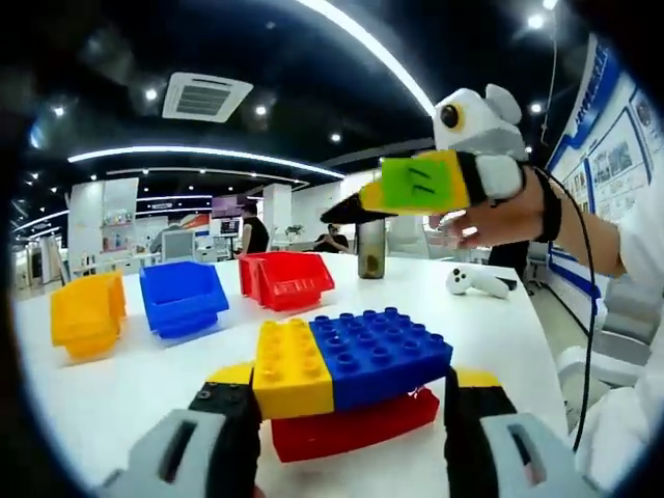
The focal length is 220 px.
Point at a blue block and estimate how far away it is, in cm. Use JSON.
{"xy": [379, 353], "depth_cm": 10.0}
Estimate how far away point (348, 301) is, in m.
0.376
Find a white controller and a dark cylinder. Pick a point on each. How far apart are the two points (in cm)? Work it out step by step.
White controller: at (482, 282), depth ≈ 36.3 cm
Dark cylinder: at (374, 249), depth ≈ 55.0 cm
Gap in the image plane ≈ 20.6 cm
Depth gap = 55.0 - 36.3 = 18.7 cm
Distance = √(gap in the image plane² + depth gap²) = √(20.6² + 18.7²) = 27.8 cm
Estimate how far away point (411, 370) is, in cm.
9.2
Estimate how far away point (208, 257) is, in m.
2.555
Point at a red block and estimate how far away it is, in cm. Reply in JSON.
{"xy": [353, 434], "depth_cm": 9.2}
